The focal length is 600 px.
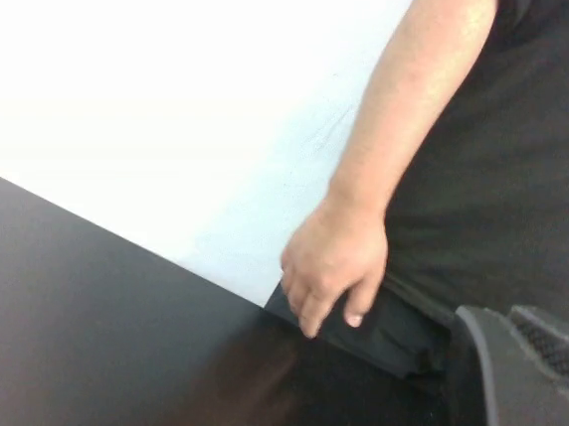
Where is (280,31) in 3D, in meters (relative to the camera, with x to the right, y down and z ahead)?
(-0.005, -0.211, 0.707)

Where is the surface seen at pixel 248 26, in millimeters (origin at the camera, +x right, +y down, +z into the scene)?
(-41, -212, 691)

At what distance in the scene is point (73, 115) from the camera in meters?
0.637

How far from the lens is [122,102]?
65.5cm

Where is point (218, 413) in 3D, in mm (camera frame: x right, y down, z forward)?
(-47, 143, 426)

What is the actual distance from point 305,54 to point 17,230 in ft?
1.293

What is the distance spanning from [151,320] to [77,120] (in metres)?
0.264

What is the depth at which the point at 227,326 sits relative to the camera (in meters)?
0.551

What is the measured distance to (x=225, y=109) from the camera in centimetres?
70.2

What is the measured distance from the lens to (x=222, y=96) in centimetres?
69.8

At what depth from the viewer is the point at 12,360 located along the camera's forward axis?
0.354m

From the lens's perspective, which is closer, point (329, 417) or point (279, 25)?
point (329, 417)

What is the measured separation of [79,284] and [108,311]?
0.114 ft

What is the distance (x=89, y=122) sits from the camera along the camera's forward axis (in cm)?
64.4

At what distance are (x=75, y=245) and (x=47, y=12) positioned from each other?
253mm

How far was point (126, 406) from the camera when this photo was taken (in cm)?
37.8

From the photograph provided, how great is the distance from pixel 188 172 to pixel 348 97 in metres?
0.223

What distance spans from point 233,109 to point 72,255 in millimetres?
280

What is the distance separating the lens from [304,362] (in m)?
0.576

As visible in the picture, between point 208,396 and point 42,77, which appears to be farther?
point 42,77
